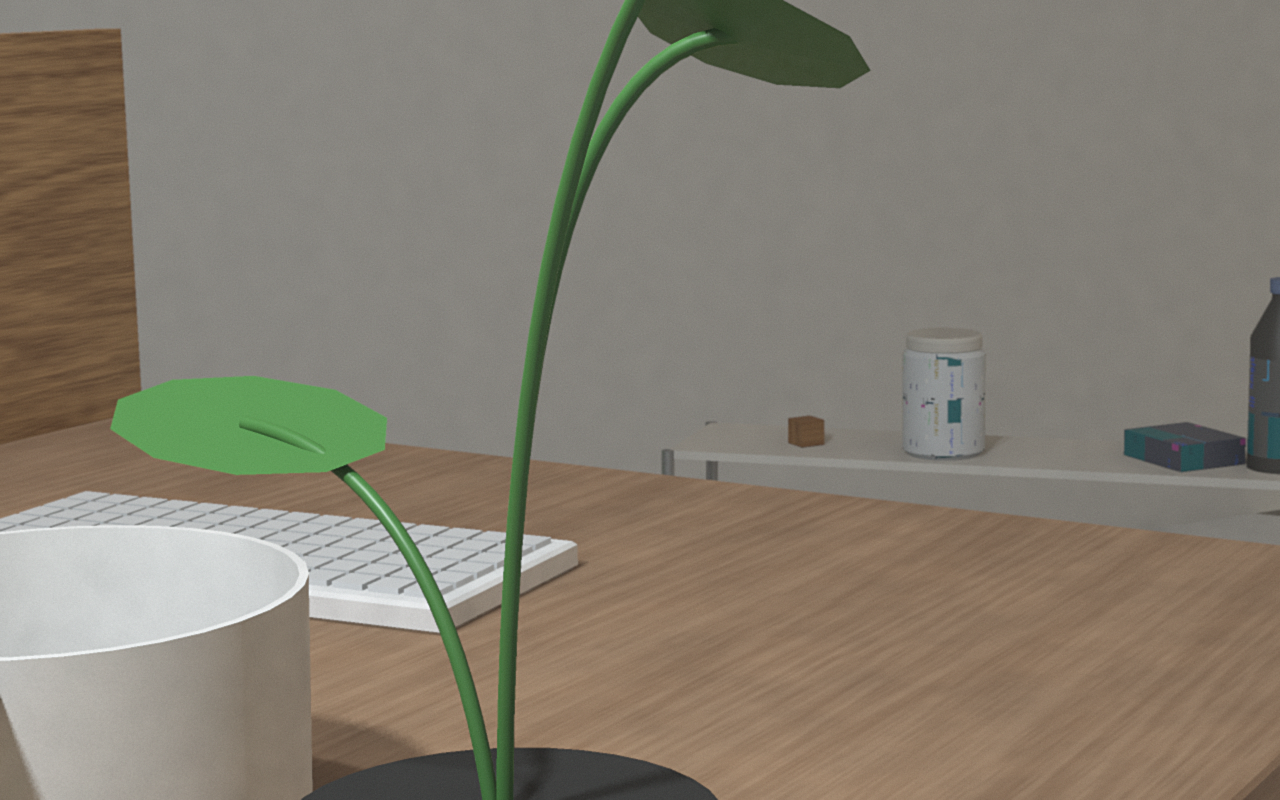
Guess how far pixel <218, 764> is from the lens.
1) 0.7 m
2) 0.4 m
1) 0.7 m
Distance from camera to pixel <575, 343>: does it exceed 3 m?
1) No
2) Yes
2) Yes
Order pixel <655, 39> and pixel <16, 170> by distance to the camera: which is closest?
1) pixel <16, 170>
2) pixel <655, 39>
1) pixel <16, 170>
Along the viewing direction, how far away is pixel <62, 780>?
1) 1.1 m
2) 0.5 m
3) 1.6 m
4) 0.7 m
4) 0.7 m
